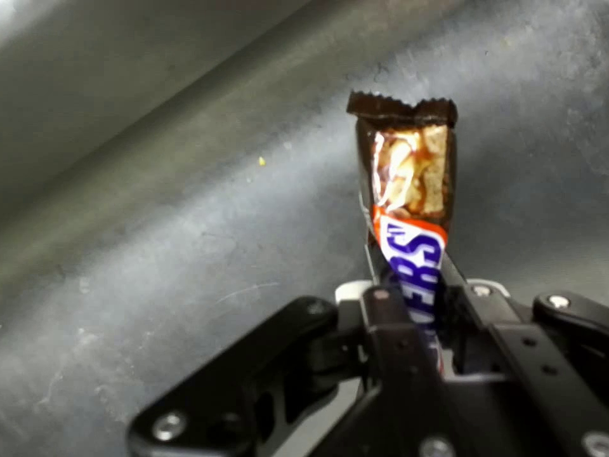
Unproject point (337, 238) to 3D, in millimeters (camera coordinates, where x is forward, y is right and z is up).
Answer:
(214, 15, -5)

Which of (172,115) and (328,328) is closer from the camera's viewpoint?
(328,328)

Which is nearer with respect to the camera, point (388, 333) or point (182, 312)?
point (388, 333)

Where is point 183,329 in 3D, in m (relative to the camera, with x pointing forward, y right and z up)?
(0.229, -0.059, -0.049)

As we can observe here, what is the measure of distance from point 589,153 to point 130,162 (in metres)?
0.202

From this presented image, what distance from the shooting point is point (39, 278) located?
8.84 inches

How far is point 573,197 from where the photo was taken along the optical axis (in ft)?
0.662

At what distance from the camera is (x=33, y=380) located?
234mm

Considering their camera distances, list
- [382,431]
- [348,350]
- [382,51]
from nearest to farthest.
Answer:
[382,431], [348,350], [382,51]

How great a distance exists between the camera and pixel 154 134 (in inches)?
8.07

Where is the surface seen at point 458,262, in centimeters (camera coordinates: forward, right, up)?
(21.3, 7.2, -1.6)

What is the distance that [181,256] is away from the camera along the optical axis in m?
0.220

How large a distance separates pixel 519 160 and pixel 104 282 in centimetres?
19.9

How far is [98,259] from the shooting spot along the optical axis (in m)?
0.222

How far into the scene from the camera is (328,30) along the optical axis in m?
0.194

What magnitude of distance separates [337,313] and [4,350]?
190 millimetres

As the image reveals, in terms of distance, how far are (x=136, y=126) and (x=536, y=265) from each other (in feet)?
0.622

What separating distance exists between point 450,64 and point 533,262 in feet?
0.320

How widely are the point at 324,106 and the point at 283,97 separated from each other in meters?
0.018

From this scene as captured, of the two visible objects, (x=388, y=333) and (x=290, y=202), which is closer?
(x=388, y=333)

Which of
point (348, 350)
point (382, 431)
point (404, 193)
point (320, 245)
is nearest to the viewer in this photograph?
point (382, 431)

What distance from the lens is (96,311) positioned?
228mm

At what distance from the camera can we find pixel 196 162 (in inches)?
8.25
